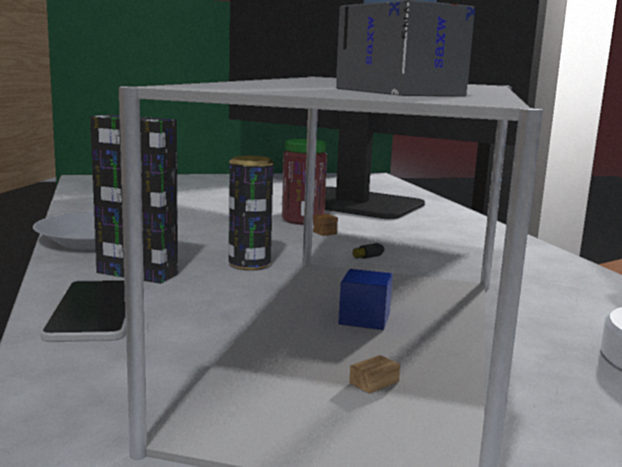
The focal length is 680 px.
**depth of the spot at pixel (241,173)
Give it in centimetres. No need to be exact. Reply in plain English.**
About 79 cm.

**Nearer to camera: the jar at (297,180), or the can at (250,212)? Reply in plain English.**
It looks like the can is nearer.

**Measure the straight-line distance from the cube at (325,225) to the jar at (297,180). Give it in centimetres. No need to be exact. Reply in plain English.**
Around 9 cm.

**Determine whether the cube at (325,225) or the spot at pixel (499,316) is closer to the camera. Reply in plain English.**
The spot at pixel (499,316) is closer.

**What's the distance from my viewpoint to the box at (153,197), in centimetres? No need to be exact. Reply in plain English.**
I'd estimate 74 cm.

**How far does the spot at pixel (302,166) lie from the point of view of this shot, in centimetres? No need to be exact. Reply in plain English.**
About 104 cm from the camera.

